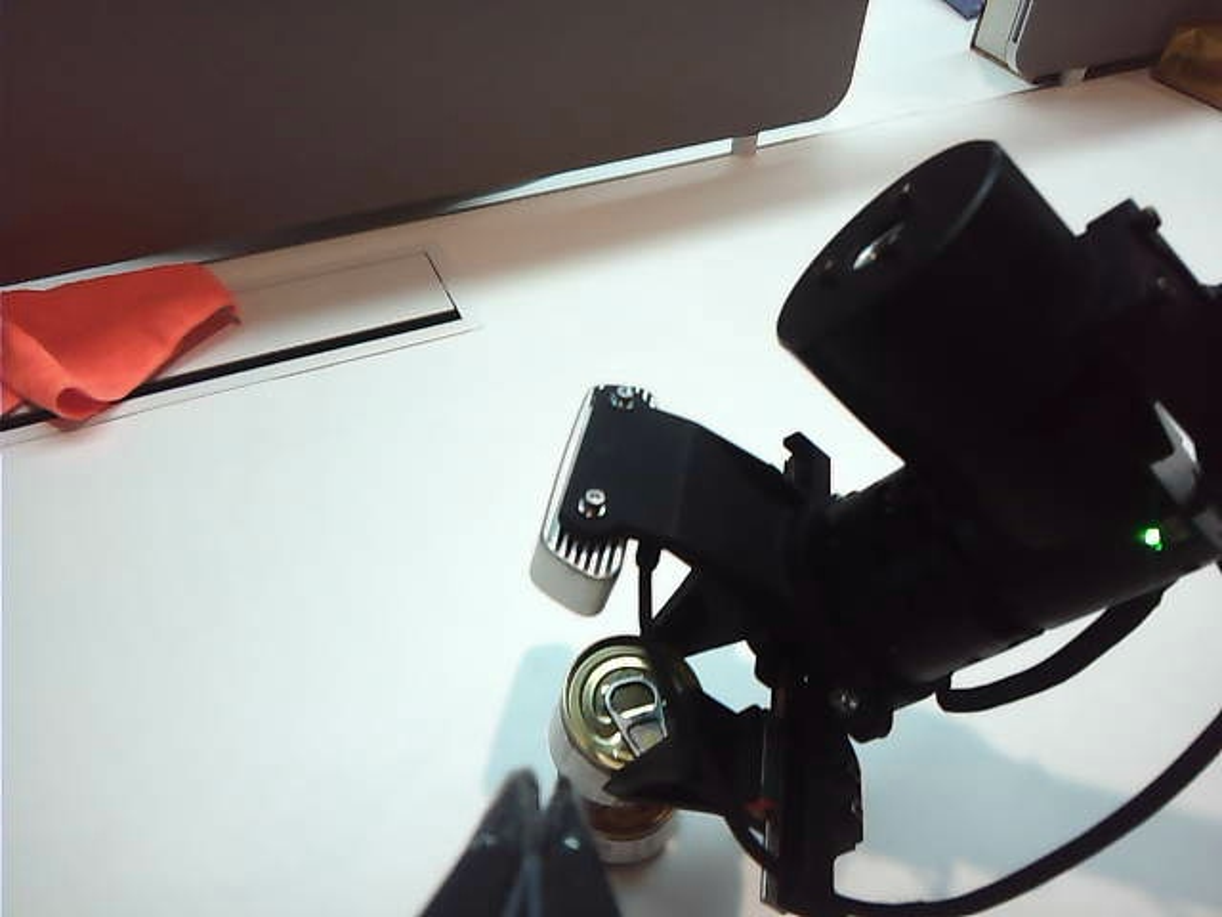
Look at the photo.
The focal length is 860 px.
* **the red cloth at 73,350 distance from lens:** 57.2 cm
